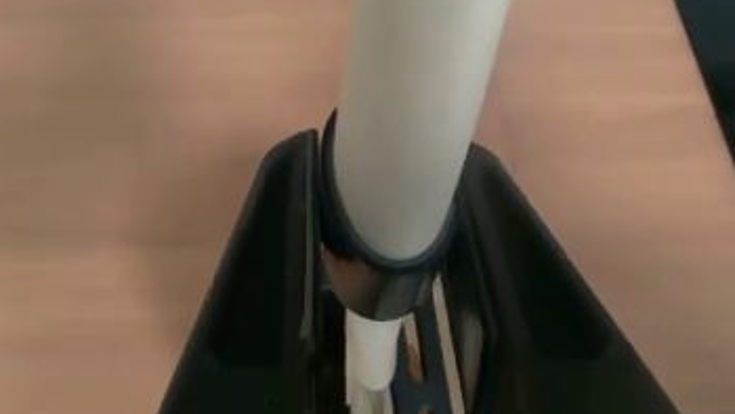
In this picture, how far from the camera is the spot at (712, 240)? Give it in mm. Return JSON.
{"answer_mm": 466}
depth of the spot at (540, 11)
Give it in mm. Return JSON.
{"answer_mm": 544}
Please report the distance between the lens and the spot at (236, 51). Give it in mm. Return JSON.
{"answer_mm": 580}
What's the depth of the spot at (712, 406) in this frame? Give it in mm. Return JSON.
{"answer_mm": 423}
the depth at the spot at (316, 66)? Give it in mm. Return JSON.
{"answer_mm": 577}
Is the spot at (175, 45) in excess of 430 millimetres from the lens? Return JSON.
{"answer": true}
I'm wondering how far the spot at (316, 66) is from the spot at (712, 240). Give it in mm. Return JSON.
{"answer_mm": 329}
So how far away from us is the spot at (708, 80) in this picture? Give it in mm. Return JSON.
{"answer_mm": 524}
